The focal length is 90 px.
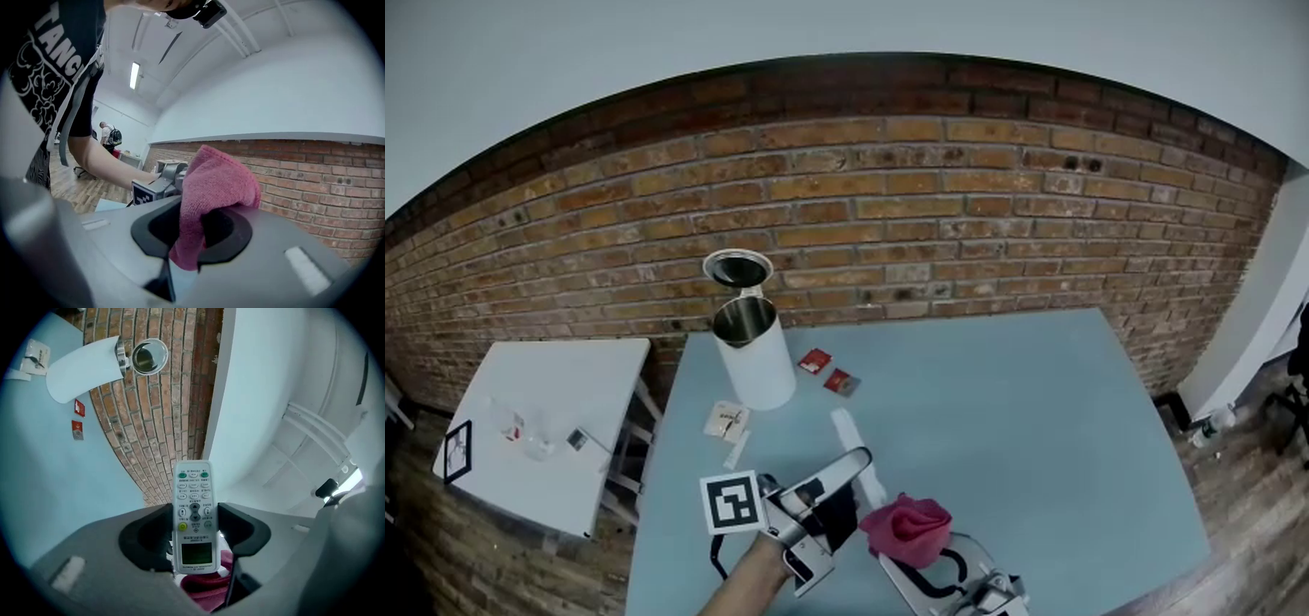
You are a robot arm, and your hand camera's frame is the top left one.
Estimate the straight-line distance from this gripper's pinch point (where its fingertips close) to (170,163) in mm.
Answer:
107

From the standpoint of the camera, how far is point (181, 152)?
1.444 metres

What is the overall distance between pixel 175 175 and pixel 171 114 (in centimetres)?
241.4

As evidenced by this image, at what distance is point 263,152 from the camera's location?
576 millimetres

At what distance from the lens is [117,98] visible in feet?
9.332

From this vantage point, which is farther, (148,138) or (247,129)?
(148,138)

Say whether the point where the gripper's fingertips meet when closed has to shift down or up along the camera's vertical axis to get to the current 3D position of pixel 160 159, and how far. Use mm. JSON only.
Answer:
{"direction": "down", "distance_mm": 130}

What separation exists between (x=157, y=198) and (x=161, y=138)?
224.9 centimetres

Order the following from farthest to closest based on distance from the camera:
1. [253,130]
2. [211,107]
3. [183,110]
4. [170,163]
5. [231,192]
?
1. [183,110]
2. [211,107]
3. [253,130]
4. [170,163]
5. [231,192]

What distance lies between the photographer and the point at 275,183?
1.473 feet

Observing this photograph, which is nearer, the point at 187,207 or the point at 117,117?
the point at 187,207

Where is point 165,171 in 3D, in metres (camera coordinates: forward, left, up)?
(0.177, 0.060, -0.041)

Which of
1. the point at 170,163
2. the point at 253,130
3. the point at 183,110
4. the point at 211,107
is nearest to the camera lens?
the point at 170,163

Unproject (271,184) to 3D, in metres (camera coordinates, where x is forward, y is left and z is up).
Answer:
(0.463, -0.498, -0.216)

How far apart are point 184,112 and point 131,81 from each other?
2.534 meters

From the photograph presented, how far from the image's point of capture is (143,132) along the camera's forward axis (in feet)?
11.555

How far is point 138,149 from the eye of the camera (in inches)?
135.85

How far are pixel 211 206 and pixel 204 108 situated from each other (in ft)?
4.110

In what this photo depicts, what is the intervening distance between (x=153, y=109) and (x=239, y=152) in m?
4.207

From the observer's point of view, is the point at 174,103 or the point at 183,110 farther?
the point at 174,103

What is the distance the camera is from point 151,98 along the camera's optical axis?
131.98 inches

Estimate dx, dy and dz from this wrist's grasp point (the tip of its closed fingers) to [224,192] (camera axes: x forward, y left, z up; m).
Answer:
(-0.037, -0.032, 0.019)

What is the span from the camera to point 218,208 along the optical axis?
66 millimetres

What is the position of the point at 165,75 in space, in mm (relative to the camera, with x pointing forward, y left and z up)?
(2103, 852, 2209)

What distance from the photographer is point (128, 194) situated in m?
1.717

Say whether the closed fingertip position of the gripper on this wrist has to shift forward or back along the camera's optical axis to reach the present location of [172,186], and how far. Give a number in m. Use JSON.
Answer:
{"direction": "forward", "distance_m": 0.050}

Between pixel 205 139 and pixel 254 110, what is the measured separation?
0.579 m
